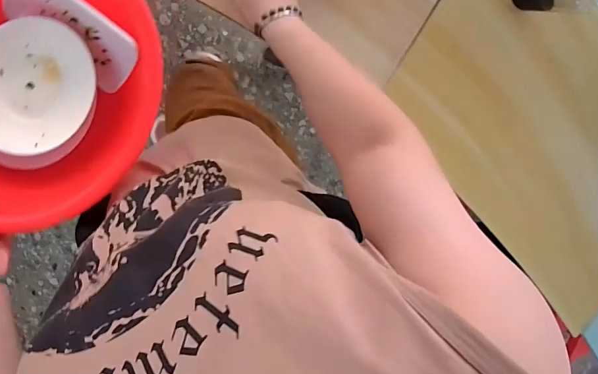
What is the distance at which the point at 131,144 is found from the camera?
42.1 centimetres

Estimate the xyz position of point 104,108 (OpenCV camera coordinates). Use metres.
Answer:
(-0.253, -0.111, 0.491)

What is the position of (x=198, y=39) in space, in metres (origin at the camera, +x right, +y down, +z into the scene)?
(-0.294, -0.473, 1.202)

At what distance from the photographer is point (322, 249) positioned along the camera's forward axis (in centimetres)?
23.8

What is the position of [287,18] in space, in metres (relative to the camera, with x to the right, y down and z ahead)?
(-0.005, -0.198, 0.451)

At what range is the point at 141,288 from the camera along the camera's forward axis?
224mm

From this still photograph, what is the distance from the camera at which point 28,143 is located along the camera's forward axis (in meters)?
0.423

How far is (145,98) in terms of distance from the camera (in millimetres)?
420

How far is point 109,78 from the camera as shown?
1.586ft

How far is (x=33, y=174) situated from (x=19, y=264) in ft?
3.640

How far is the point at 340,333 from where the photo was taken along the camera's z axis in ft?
0.609

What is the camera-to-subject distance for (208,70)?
751mm

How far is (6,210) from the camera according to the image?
377mm

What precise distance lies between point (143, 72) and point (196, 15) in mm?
874
